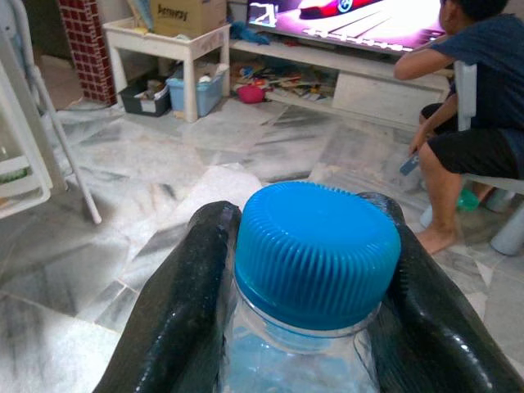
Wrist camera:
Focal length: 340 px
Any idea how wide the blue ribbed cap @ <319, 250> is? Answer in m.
0.030
